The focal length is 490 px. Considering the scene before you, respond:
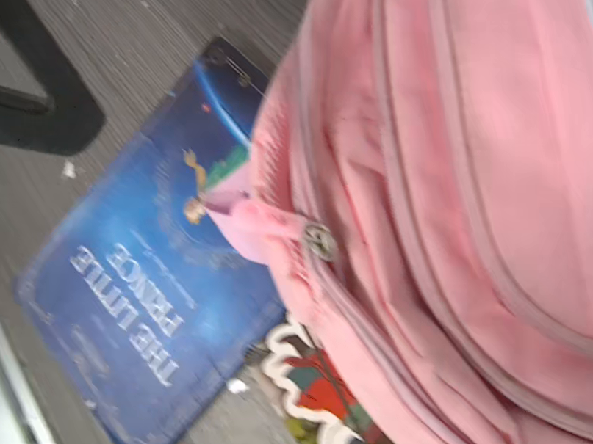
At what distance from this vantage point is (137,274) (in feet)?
1.010

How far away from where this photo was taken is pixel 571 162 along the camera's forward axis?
0.564 feet

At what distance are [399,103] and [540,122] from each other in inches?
2.13

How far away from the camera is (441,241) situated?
0.631ft

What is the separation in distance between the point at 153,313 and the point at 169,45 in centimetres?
17.8

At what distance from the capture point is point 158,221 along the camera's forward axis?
1.013 ft

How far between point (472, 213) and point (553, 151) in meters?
0.034

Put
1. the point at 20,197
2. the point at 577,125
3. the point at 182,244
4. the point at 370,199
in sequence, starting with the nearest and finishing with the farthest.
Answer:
1. the point at 577,125
2. the point at 370,199
3. the point at 182,244
4. the point at 20,197

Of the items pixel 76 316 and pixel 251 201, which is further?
pixel 76 316

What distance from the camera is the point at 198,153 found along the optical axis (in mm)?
306

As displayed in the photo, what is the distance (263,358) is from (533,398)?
0.489 ft

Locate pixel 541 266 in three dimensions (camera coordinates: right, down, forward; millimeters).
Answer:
(85, 14, 175)

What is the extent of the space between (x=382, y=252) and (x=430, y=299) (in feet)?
0.080

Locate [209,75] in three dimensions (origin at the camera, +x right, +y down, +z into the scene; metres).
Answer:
(-0.056, -0.088, 0.312)

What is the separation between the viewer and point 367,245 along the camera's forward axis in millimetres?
203

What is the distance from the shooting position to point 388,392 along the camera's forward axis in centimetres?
19.6

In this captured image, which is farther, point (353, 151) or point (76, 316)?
point (76, 316)

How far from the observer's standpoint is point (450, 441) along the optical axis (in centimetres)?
18.0

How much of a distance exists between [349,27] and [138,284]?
0.623 feet

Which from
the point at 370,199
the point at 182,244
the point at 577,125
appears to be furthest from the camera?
the point at 182,244

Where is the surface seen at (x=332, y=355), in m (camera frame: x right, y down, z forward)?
(0.015, 0.053, 0.213)

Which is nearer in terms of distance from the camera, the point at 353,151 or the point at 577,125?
the point at 577,125

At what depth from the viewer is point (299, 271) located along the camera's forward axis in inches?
8.33
